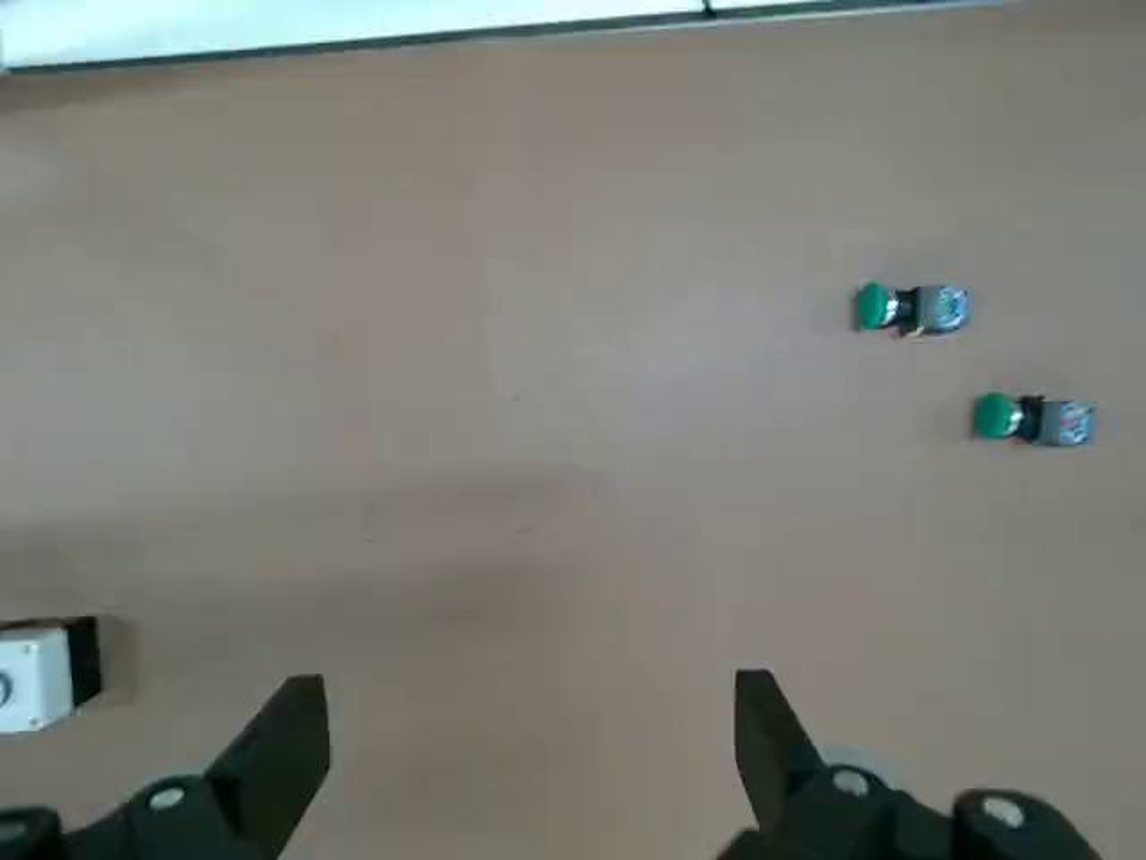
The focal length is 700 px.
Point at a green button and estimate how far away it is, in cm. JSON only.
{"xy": [872, 300], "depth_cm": 55.6}
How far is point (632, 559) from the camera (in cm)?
58.4
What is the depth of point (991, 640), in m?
0.579
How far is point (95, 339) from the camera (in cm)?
58.8
